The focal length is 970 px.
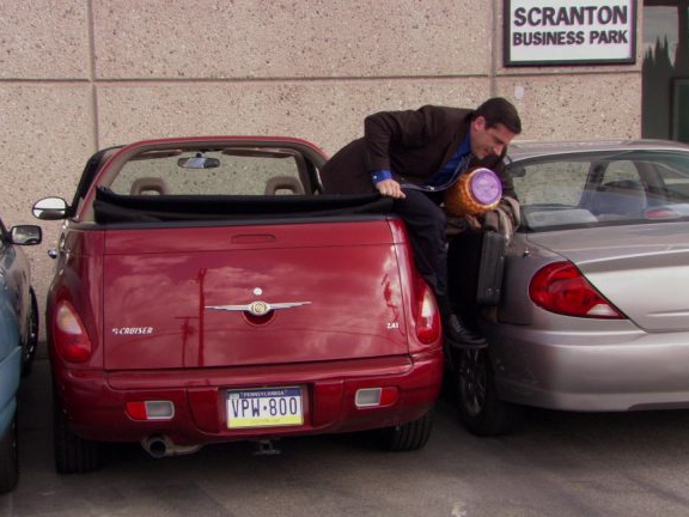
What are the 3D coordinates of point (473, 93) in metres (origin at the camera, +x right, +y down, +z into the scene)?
(1.12, -1.44, 8.47)

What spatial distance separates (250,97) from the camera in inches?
319

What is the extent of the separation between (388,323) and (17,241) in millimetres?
2367

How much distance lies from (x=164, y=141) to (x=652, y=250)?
2.79 m

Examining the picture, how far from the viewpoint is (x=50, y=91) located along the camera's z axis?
771 cm

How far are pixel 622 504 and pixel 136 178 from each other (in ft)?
11.0

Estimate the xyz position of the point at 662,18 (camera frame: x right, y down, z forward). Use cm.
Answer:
(333, -252, 1025)

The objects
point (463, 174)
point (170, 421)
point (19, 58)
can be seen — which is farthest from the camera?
point (19, 58)

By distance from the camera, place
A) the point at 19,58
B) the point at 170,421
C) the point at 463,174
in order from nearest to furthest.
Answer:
the point at 170,421
the point at 463,174
the point at 19,58

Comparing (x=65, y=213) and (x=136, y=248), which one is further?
(x=65, y=213)

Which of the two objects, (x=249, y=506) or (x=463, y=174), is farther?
(x=463, y=174)

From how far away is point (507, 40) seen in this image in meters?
8.43

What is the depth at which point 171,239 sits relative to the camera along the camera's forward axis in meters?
3.95

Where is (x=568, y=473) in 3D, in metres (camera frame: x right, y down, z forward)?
(1.01, 0.97, 4.41)

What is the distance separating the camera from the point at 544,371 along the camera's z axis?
426 cm

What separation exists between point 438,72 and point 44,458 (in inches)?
198

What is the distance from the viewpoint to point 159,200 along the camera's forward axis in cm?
416

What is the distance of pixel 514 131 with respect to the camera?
4823 mm

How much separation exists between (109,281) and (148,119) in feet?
14.1

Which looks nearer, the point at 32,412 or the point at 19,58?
the point at 32,412

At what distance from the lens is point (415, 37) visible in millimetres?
8321

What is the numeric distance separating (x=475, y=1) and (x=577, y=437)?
4.64 m

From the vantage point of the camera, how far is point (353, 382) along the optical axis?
12.7ft
